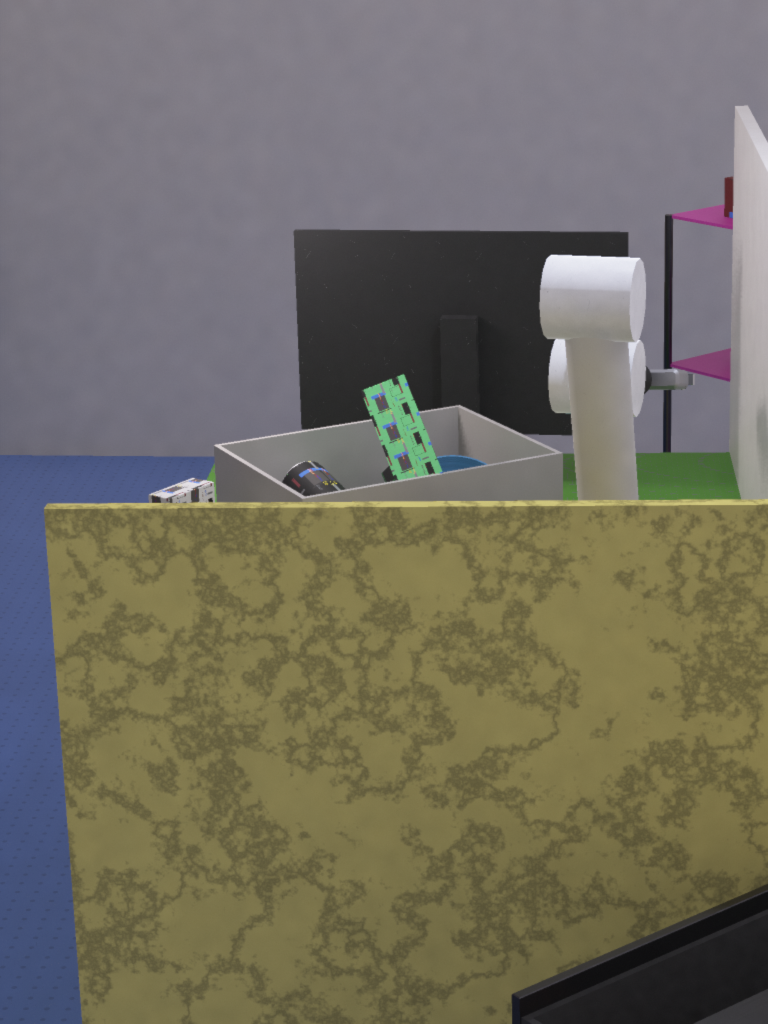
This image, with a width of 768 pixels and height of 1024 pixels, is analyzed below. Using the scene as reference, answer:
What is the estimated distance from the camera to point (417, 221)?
20.411ft

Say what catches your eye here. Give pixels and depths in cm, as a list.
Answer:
- monitor [431,320]: 367.1 cm

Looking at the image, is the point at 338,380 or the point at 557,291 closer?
the point at 557,291

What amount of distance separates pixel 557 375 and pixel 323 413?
0.718 metres

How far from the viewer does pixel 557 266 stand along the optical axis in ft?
9.354

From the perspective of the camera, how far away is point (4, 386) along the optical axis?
650.0cm

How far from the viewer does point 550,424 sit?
3.689 meters

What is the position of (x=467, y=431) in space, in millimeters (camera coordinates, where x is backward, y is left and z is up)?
(-3555, -124, 120)

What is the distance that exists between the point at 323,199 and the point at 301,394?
8.423 ft

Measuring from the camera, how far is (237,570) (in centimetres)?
267.4

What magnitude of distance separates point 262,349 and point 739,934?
400.4 centimetres

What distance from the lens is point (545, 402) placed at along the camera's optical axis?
12.071 feet

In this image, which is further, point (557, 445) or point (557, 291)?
point (557, 445)

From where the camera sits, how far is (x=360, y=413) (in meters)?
3.738

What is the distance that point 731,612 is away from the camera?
8.696 ft

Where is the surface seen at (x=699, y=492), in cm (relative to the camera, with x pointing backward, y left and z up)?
(-369.6, -48.8, 3.0)

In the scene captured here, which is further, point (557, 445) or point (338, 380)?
point (557, 445)

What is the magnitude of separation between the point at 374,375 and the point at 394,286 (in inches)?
5.75
